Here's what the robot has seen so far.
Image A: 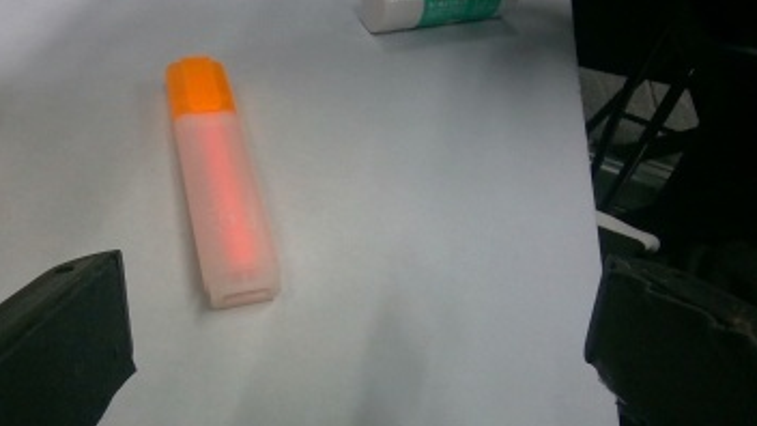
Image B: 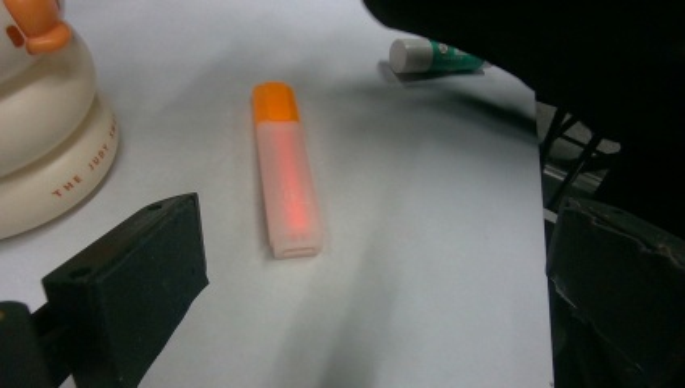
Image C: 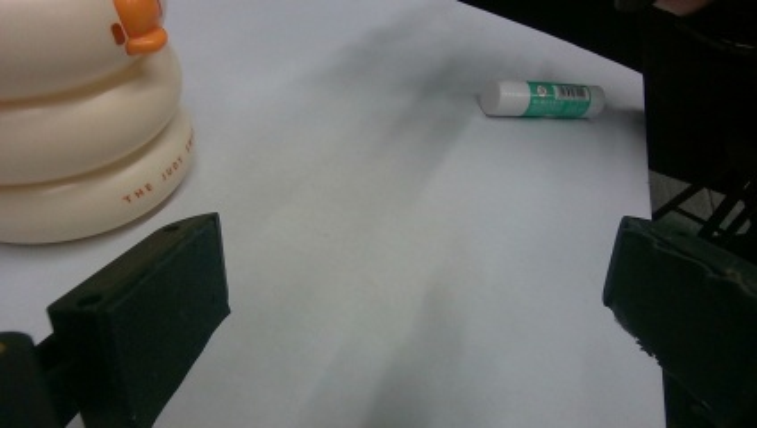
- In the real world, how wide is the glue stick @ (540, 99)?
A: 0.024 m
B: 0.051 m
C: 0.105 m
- A
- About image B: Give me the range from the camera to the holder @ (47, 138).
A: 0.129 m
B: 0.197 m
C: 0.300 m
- A
